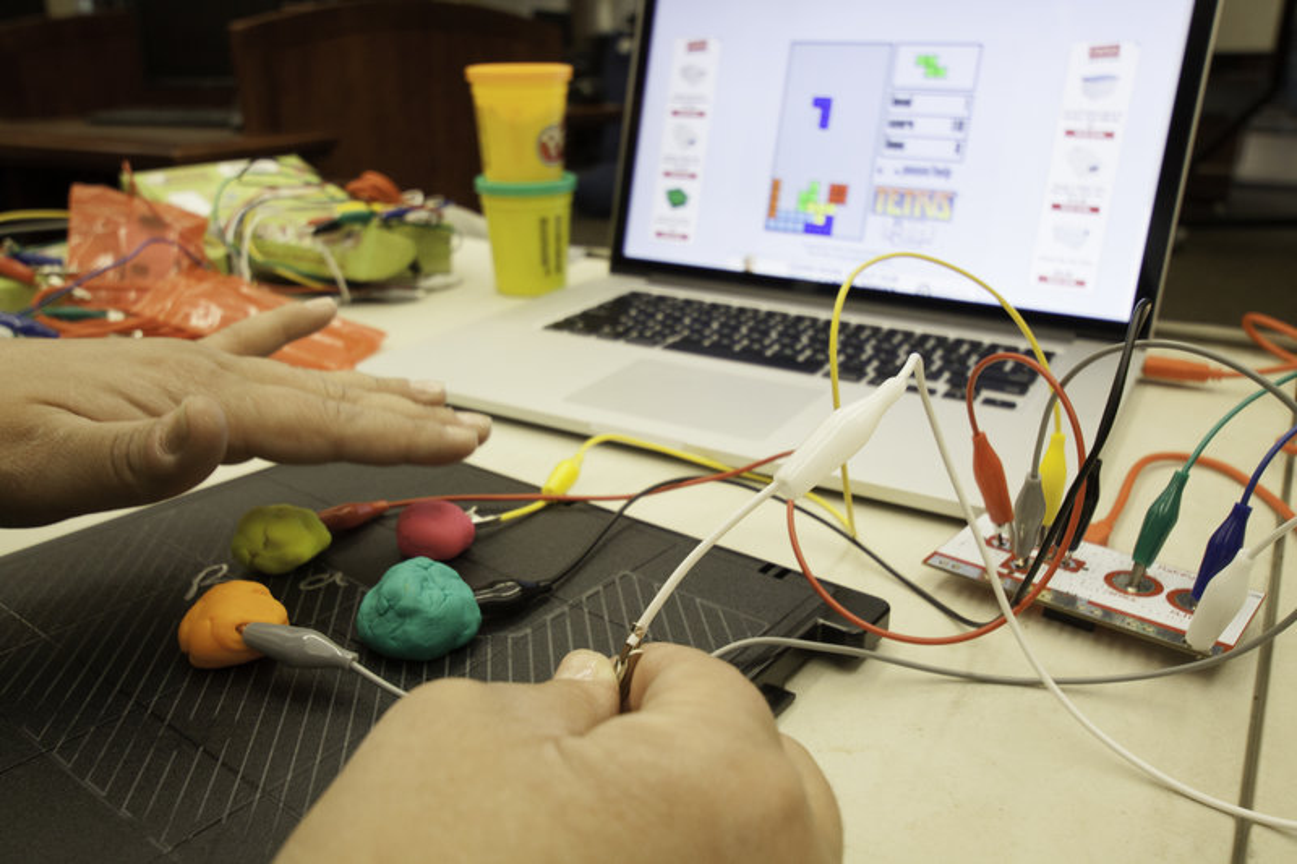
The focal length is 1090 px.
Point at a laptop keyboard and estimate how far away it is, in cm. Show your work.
Location: (801, 341)
Edges: (548, 326), (1035, 375)
Apparent span = sqrt((1035 - 548)^2 + (375 - 326)^2) = 489 px
Real span: about 26.2 cm
Depth = focal length * real span / apparent span = 1090 * 26.2 / 489 = 58.4 cm
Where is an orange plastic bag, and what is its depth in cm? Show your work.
Location: (175, 281)
Edges: (68, 235), (363, 359)
Apparent span = sqrt((363 - 68)^2 + (359 - 235)^2) = 320 px
Real span: about 19.3 cm
Depth = focal length * real span / apparent span = 1090 * 19.3 / 320 = 65.7 cm
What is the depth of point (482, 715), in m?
0.263
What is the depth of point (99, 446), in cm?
35.9
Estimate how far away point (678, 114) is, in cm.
67.2
